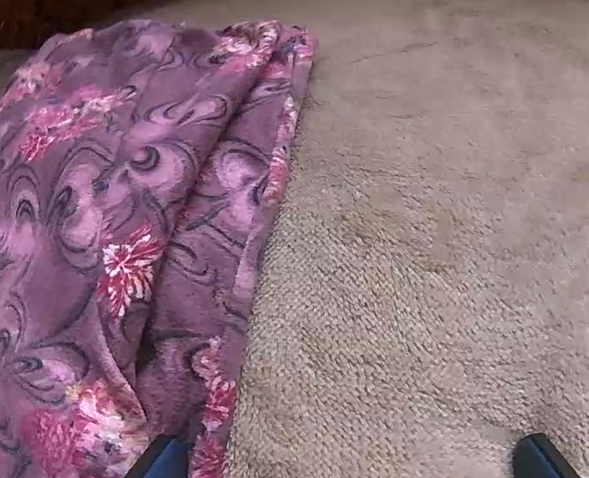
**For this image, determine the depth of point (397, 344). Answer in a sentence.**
The range from the camera to point (397, 344) is 10.6 centimeters.

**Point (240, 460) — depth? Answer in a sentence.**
The camera is separated from point (240, 460) by 9.5 centimeters.

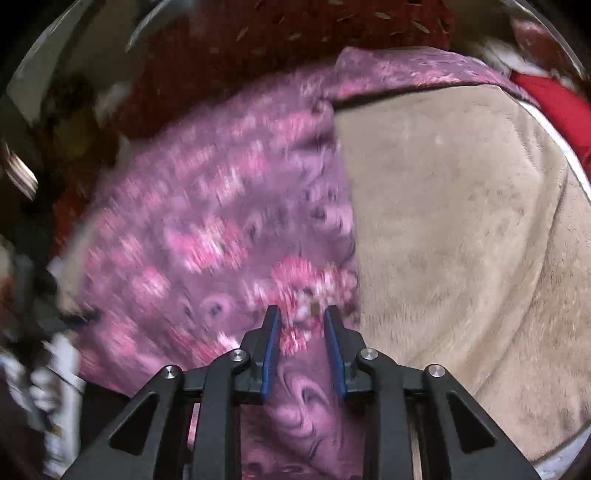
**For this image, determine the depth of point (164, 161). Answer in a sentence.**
The range from the camera to point (164, 161) is 29.6 centimeters.

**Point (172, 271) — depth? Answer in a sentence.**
The camera is separated from point (172, 271) by 17.2 centimeters.

